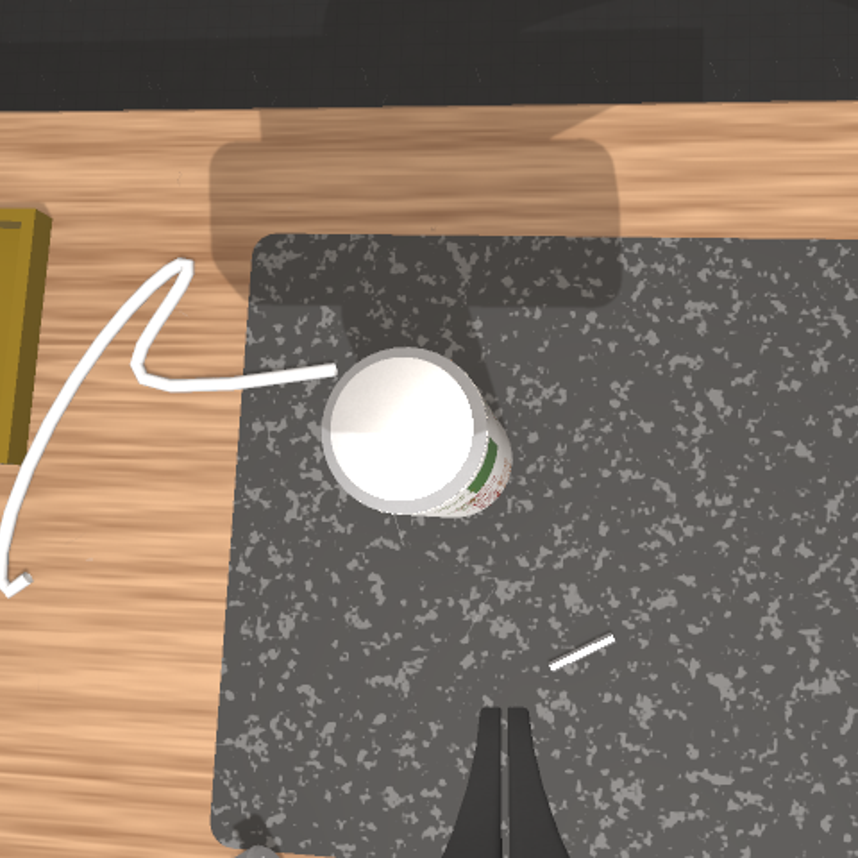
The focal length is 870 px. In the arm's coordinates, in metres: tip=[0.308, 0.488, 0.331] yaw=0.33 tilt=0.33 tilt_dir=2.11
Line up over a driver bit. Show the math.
Driver bit: pixel (581, 651)
Where the gripper would land: (543, 596)
Offset right in the picture: about 0.017 m
Offset up in the picture: about -0.024 m
Picture right, in the arm's axes = (cos(yaw), sin(yaw)) = (cos(0.33), sin(0.33)) = (0.946, 0.324)
Picture up, in the arm's axes = (-sin(yaw), cos(yaw)) = (-0.324, 0.946)
Move = offset right * picture right + offset up * picture up = 0.017 * (0.946, 0.324) + (-0.024) * (-0.324, 0.946) = (0.024, -0.017) m
New position = tip + move = (0.308, 0.488) + (0.024, -0.017) = (0.332, 0.471) m
Distance to move = sqrt(0.024^2 + (-0.017)^2) = 0.029 m
Already lined up (within 0.02 m)? 0.029 >= 0.02, so no
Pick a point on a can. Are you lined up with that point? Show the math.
Can: pixel (415, 437)
Where the gripper would land: (543, 596)
Offset right in the picture: about -0.035 m
Offset up in the picture: about 0.059 m
Picture right, in the arm's axes = (cos(yaw), sin(yaw)) = (cos(0.33), sin(0.33)) = (0.946, 0.324)
Picture up, in the arm's axes = (-sin(yaw), cos(yaw)) = (-0.324, 0.946)
Move = offset right * picture right + offset up * picture up = -0.035 * (0.946, 0.324) + 0.059 * (-0.324, 0.946) = (-0.052, 0.044) m
New position = tip + move = (0.308, 0.488) + (-0.052, 0.044) = (0.256, 0.532) m
Distance to move = sqrt((-0.052)^2 + 0.044^2) = 0.068 m
Lined up (within 0.02 m)? 0.068 >= 0.02, so no
